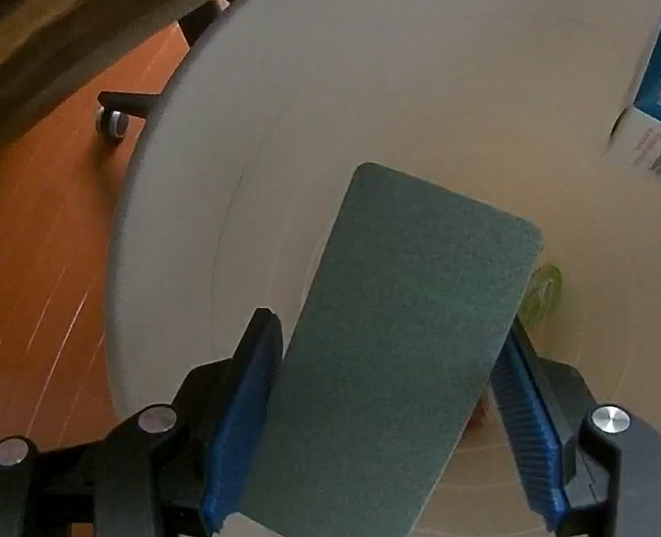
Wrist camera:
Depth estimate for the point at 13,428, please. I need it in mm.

About 842 mm.

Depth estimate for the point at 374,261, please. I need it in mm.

About 94 mm.

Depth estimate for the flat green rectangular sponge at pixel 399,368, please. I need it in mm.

About 94 mm.

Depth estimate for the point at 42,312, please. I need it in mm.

About 872 mm.

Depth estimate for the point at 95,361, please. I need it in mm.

About 864 mm.

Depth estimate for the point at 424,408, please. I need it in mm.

About 93 mm.

